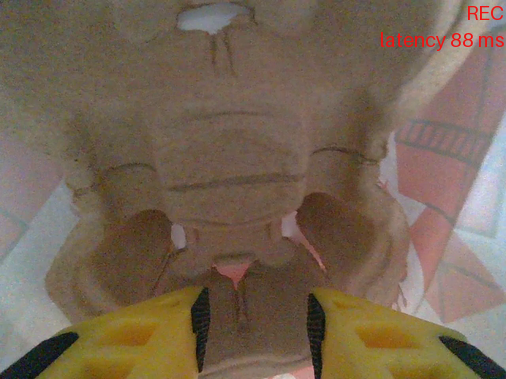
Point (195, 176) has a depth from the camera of 89 millimetres.
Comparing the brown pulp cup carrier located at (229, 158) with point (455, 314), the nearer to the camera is the brown pulp cup carrier located at (229, 158).
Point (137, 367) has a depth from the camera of 53 millimetres.
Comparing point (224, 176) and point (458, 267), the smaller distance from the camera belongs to point (224, 176).
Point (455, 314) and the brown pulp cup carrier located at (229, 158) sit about 197 millimetres from each other.
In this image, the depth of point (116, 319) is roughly 69 millimetres.
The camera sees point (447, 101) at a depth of 152 millimetres.
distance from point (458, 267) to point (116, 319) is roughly 196 millimetres
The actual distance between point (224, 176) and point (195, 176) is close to 8 millimetres.
